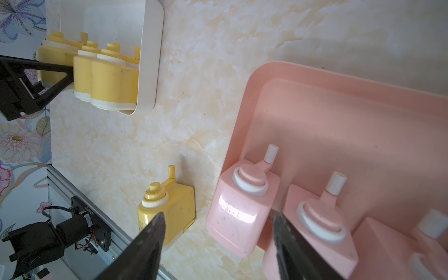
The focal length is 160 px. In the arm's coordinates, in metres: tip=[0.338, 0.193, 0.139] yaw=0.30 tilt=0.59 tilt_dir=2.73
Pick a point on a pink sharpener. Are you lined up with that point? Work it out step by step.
Pink sharpener: at (240, 211)
Where the gripper would land: (245, 189)
Gap right in the image ≈ -0.003 m
Gap up in the image ≈ -0.018 m
Image right, in the arm's axes = (cos(yaw), sin(yaw)) = (cos(0.30), sin(0.30)) = (0.955, 0.296)
Image up, in the arm's axes = (-sin(yaw), cos(yaw)) = (-0.296, 0.955)
Move = gap right · image right + gap up · image up = -0.003 · (0.955, 0.296) + (-0.018) · (-0.296, 0.955) = (0.002, -0.018) m
Goal = tip + move = (0.338, 0.193) + (0.002, -0.018) = (0.340, 0.175) m
Distance to move = √(0.002² + (-0.018)²) = 0.018 m
Lined up (within 0.02 m)? 0.018 < 0.02, so yes
